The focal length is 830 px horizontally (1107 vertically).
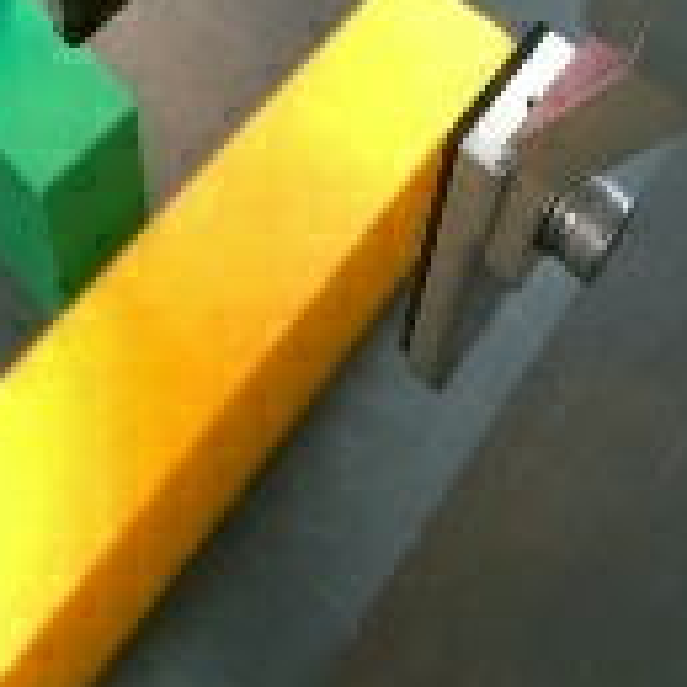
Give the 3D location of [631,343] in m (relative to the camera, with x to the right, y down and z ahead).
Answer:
(0.062, 0.000, 0.195)

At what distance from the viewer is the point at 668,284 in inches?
8.01

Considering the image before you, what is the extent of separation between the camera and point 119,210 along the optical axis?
0.202 metres

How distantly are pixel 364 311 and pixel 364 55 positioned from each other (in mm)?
50

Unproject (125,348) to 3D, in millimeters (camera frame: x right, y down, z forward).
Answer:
(-46, 1, 171)

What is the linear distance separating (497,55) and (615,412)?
78 millimetres

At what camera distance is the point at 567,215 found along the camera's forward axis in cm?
10.7

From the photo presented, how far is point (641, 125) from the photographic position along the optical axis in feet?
0.301

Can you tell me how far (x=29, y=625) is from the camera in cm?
14.4

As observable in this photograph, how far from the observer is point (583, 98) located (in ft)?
0.313

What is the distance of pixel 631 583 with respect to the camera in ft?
0.485

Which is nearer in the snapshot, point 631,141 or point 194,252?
point 631,141

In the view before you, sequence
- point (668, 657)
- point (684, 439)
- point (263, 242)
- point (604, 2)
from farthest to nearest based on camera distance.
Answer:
point (263, 242) > point (684, 439) > point (668, 657) > point (604, 2)

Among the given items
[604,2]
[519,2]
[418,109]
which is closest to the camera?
[604,2]

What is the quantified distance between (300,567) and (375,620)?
23 mm

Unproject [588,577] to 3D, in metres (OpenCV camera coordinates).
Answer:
(0.042, 0.030, 0.153)

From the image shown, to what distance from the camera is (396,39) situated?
220 millimetres

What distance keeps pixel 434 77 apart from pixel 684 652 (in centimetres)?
12.1

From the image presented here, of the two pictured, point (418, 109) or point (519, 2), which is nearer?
point (418, 109)

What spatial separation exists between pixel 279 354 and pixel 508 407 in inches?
2.33

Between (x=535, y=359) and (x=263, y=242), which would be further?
(x=535, y=359)

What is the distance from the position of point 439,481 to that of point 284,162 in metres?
0.069

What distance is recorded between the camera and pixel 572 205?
106 mm
